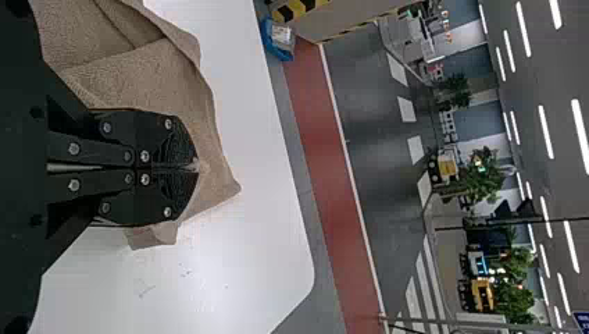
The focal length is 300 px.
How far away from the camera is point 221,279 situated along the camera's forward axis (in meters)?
0.379

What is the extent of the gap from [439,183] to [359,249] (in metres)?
6.291

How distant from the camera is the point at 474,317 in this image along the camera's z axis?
603.9cm

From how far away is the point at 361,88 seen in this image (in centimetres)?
416.7

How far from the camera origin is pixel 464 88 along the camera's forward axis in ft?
42.562

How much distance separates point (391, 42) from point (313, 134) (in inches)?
192.72

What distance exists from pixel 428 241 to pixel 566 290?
5.373 m

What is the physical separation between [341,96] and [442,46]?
1165.4 cm

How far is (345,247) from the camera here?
8.759 ft

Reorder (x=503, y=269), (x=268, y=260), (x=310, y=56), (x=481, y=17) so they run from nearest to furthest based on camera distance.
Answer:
(x=268, y=260), (x=310, y=56), (x=503, y=269), (x=481, y=17)

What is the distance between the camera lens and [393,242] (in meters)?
4.020

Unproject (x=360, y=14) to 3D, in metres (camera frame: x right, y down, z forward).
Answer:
(0.513, -1.260, 2.504)

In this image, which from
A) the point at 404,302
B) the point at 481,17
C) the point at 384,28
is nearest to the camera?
the point at 404,302

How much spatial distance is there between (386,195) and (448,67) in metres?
11.270

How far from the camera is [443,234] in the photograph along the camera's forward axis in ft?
25.271

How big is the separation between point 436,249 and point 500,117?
932.6cm

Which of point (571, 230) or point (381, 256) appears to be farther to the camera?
point (571, 230)

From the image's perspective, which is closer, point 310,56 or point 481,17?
point 310,56

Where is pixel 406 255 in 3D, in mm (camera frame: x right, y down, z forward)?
(1596, 1332, 4473)

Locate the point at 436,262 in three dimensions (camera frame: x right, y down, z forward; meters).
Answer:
(2.891, 2.024, 6.292)

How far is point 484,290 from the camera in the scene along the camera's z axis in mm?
7468

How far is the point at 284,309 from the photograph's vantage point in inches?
18.45

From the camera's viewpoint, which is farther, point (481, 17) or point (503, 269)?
point (481, 17)
